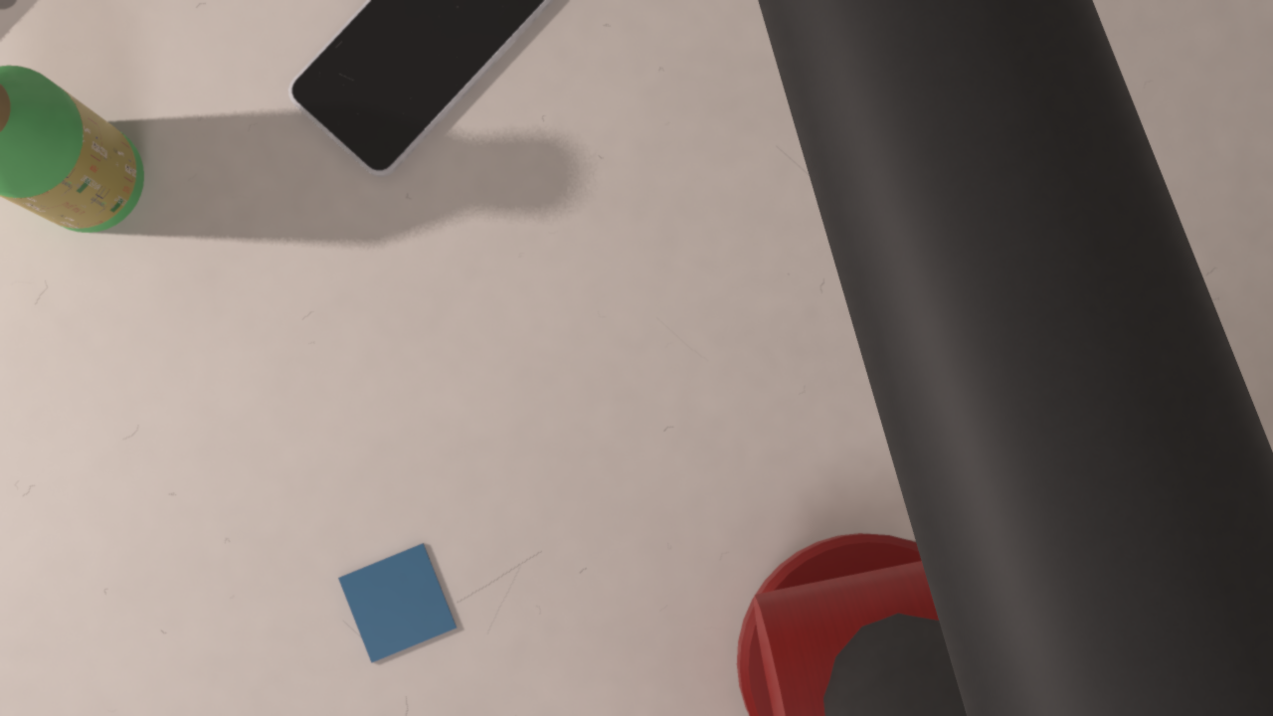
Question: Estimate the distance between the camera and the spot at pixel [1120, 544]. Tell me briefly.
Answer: About 33.4 centimeters.

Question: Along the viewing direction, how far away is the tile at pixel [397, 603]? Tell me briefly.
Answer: Somewhere near 90.6 centimeters.

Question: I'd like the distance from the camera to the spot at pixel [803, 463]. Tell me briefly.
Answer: Close to 91.5 centimeters.

